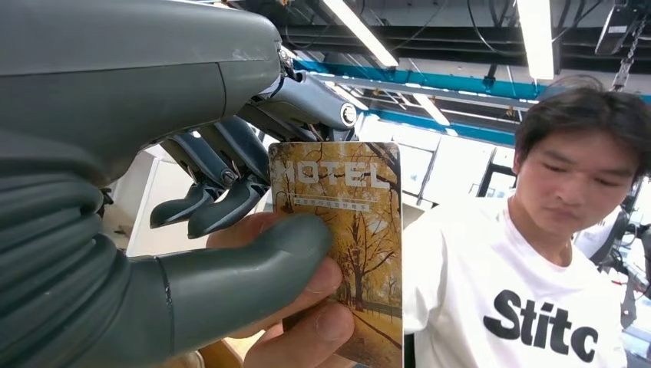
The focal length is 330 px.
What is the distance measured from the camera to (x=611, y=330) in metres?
0.565

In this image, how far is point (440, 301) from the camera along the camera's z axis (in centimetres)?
57.0

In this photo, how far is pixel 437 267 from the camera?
0.572 metres

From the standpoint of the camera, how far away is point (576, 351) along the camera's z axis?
546mm
